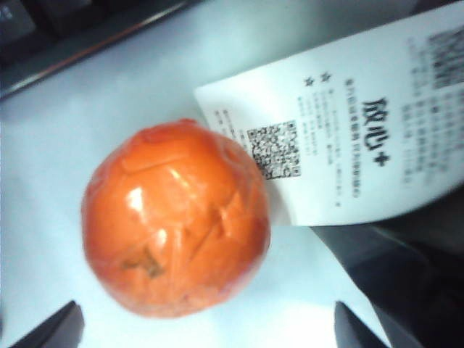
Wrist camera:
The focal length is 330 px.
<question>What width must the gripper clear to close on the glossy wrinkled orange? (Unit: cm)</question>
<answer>6.8 centimeters</answer>
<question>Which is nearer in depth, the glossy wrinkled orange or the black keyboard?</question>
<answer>It looks like the glossy wrinkled orange is nearer.</answer>
